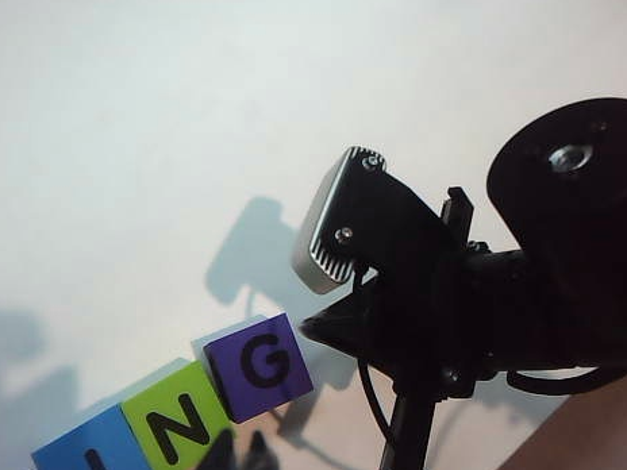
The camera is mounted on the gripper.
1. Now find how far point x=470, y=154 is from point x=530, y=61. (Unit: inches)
4.3 inches
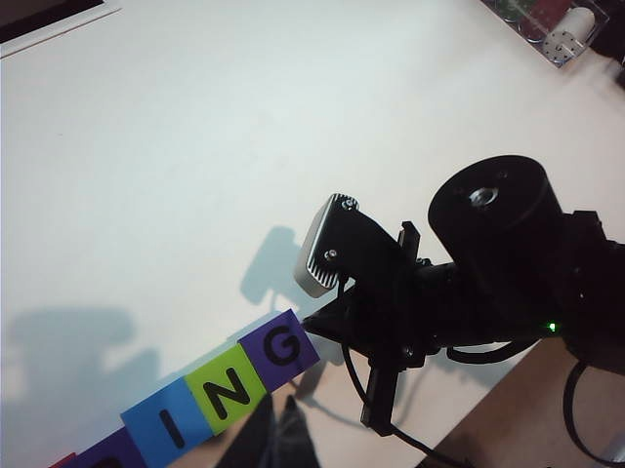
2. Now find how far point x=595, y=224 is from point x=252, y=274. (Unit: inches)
11.5 inches
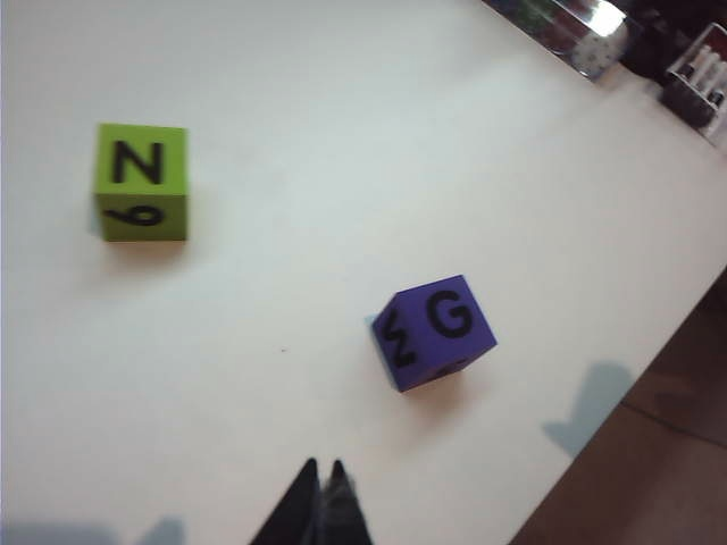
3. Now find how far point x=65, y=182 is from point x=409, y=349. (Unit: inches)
9.7 inches
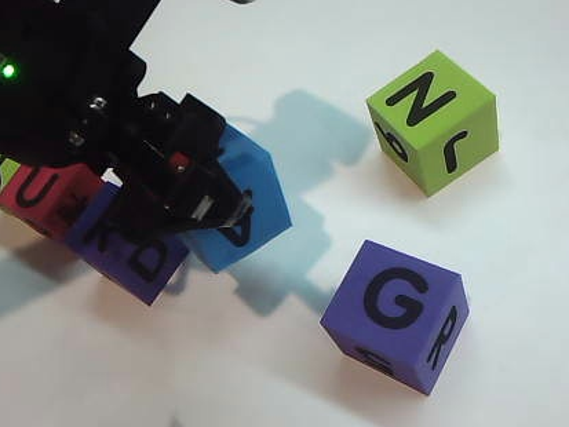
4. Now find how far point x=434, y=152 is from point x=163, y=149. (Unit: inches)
7.1 inches
